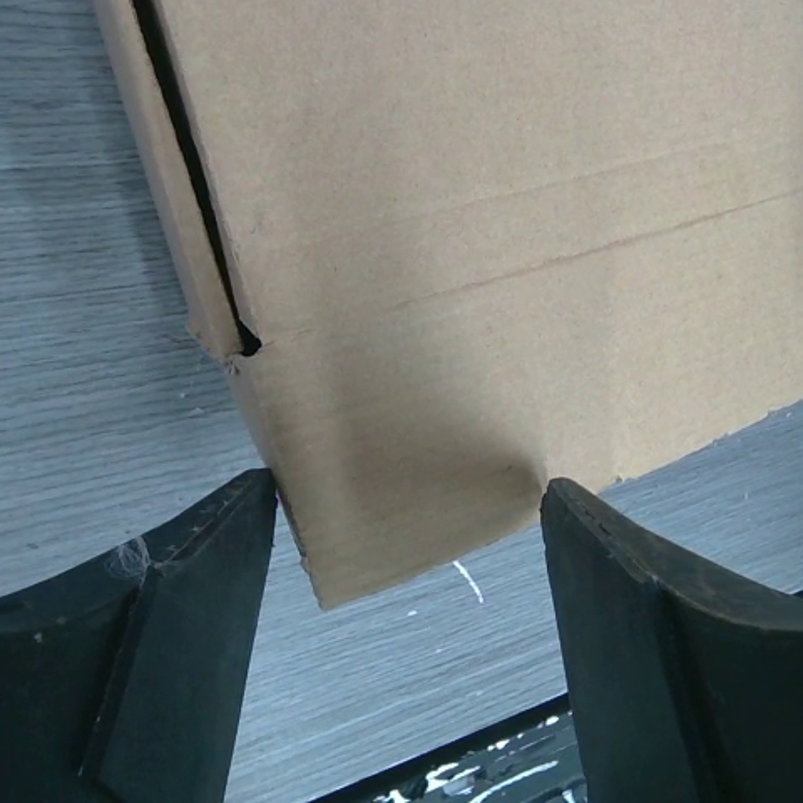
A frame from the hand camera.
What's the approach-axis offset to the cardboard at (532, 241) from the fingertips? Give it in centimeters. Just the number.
3.7
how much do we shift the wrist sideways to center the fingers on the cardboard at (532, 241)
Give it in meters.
right by 0.029
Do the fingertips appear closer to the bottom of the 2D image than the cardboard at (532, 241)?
yes
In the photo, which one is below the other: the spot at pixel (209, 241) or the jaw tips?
the jaw tips
